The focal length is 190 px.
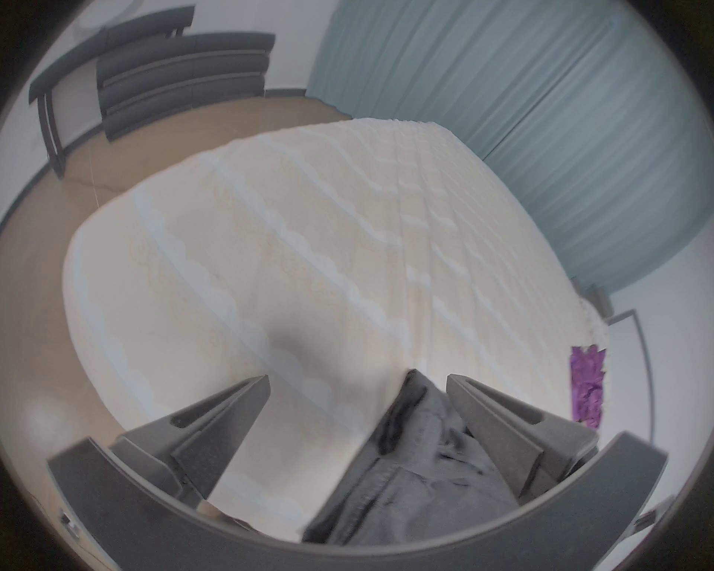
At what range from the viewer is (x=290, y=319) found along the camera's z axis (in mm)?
127

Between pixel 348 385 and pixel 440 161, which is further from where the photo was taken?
pixel 440 161

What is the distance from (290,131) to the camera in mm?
214

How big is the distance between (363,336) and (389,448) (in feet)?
0.276

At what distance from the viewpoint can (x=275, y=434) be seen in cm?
9.3

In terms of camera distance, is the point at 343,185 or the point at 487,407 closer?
the point at 487,407

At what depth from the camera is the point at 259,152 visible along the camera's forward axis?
0.173 meters

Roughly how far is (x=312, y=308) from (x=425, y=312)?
0.109 m

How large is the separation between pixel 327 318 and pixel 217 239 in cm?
10.1

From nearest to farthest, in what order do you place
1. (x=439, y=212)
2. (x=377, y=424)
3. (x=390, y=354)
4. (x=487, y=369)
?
(x=377, y=424), (x=390, y=354), (x=487, y=369), (x=439, y=212)

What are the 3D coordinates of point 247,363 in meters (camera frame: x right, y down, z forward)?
(-0.067, 0.048, 0.103)

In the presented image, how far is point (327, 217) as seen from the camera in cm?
18.1

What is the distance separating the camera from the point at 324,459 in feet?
0.318

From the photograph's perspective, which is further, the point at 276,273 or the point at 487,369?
the point at 487,369

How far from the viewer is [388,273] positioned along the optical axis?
18.3 centimetres

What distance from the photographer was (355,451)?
106 millimetres

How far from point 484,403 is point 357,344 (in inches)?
3.75

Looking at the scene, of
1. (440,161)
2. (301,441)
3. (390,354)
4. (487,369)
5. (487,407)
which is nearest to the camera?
(487,407)

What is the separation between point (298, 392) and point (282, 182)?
183 mm

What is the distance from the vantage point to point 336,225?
0.596 feet

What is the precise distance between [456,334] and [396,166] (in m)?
0.272

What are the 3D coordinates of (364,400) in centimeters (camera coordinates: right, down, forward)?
(0.5, 8.2, 12.5)

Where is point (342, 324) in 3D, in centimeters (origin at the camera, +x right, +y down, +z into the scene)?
(-1.1, 2.9, 14.3)
